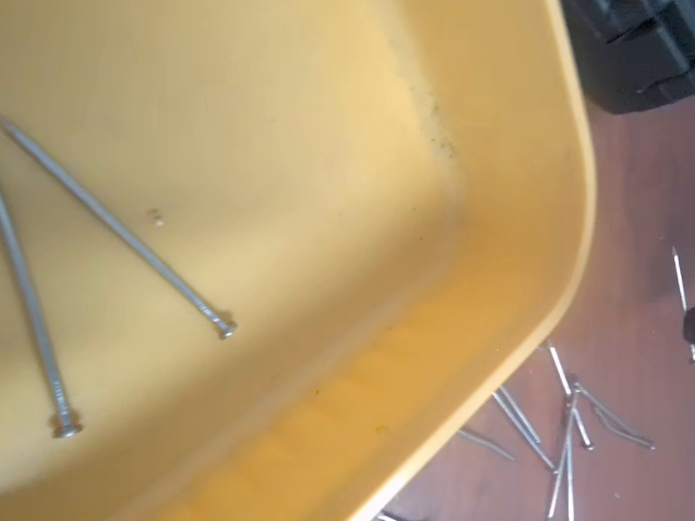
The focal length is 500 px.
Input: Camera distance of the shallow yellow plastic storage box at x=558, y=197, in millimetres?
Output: 173 mm
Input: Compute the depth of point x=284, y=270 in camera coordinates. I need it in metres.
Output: 0.184 m
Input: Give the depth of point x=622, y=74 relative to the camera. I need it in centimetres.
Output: 23.0 cm
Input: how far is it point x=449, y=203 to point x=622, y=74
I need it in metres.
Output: 0.108 m
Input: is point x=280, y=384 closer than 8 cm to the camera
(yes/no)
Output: no
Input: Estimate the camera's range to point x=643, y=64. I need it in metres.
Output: 0.217 m
